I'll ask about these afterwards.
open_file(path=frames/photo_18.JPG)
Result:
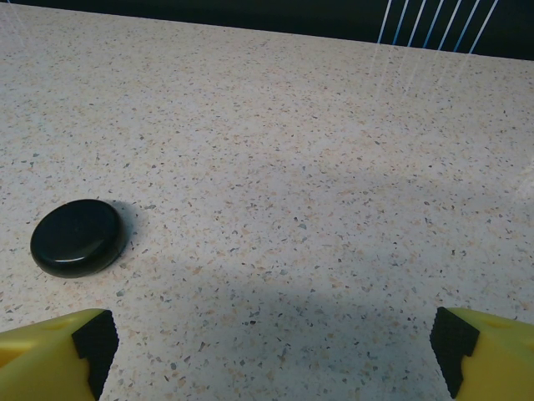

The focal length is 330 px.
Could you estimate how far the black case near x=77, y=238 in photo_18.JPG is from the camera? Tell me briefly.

About 179 mm from the camera.

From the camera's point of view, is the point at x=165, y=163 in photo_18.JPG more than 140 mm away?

Yes

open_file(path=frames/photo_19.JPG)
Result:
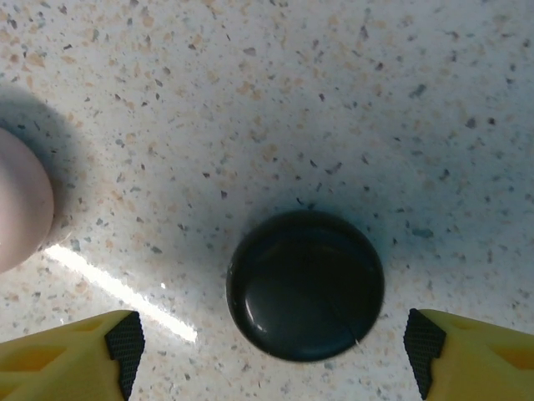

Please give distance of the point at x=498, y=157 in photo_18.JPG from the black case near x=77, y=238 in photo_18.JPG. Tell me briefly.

Just about 306 mm.

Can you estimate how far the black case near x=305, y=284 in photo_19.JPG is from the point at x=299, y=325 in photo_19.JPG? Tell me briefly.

About 14 mm apart.

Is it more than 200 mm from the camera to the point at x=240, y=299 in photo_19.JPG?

No

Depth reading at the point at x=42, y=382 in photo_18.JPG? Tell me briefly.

That's 65 mm.

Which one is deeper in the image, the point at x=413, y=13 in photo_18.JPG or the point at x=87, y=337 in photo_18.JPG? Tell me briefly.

The point at x=413, y=13 in photo_18.JPG is the more distant one.

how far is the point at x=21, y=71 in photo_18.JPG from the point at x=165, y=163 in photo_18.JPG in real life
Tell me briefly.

Around 210 mm, point to point.

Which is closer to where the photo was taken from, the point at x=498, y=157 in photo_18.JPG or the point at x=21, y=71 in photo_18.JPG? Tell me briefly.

The nearer one is the point at x=498, y=157 in photo_18.JPG.

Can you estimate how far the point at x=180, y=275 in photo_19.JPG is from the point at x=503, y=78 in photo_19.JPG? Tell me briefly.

~123 mm

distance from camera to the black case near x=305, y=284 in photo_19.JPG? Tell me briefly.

It's roughly 97 mm from the lens.

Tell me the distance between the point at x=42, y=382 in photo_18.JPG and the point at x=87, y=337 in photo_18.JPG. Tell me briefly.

Close to 15 mm.

